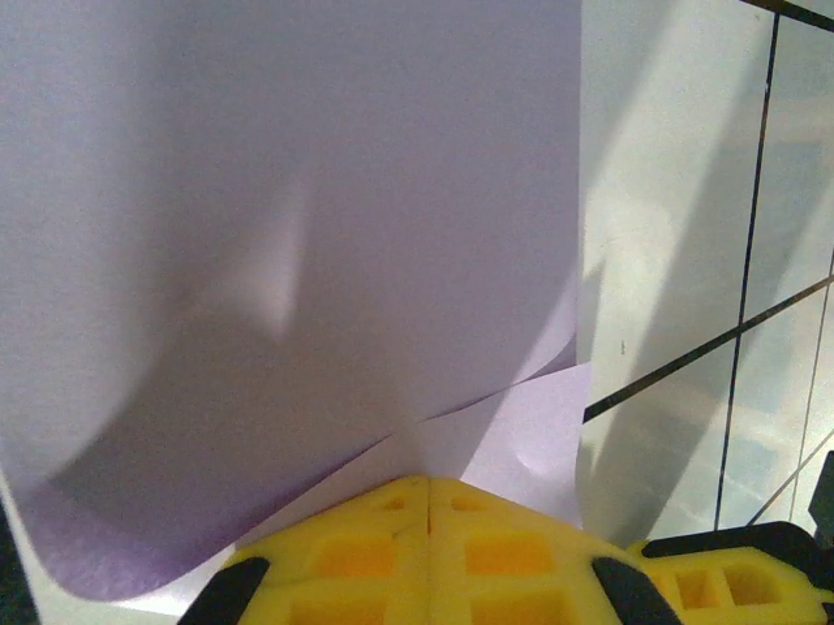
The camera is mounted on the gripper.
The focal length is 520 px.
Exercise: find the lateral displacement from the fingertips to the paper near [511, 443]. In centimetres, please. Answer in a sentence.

The arm's lateral step to align the jaws with the paper near [511, 443] is 1.9 cm to the right.

